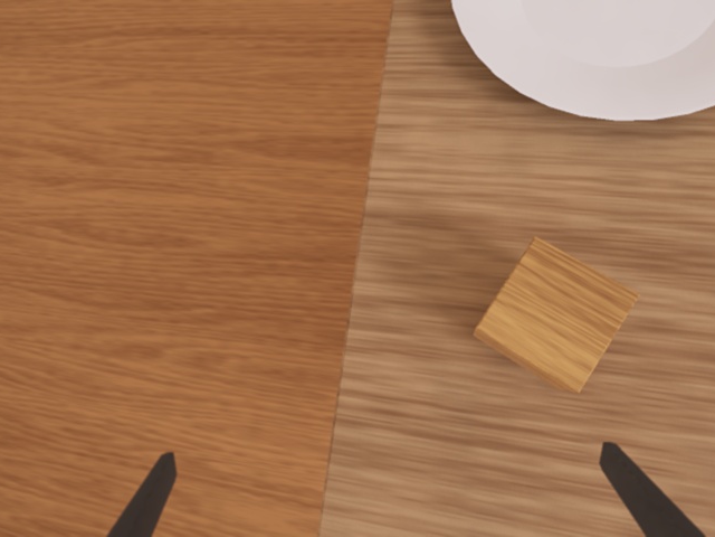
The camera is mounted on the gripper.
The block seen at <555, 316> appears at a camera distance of 9 inches.
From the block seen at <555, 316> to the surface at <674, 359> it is 3 inches.
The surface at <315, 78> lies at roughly 46 inches from the camera.
